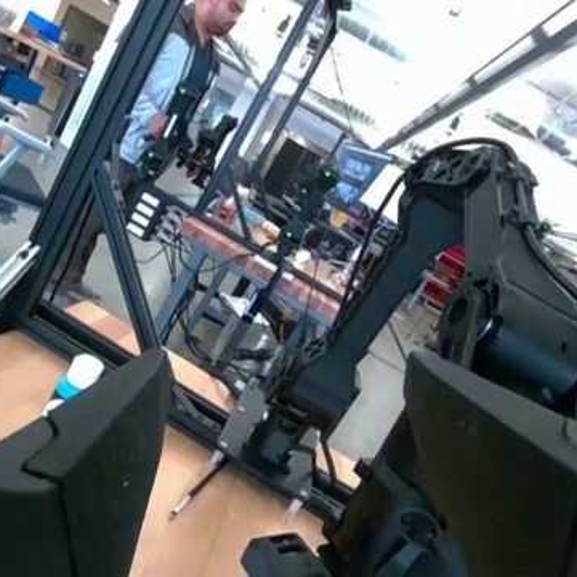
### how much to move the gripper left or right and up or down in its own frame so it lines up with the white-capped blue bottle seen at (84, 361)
Left by 155 mm and down by 172 mm

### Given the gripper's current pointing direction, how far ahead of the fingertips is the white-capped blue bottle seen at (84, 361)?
315 mm

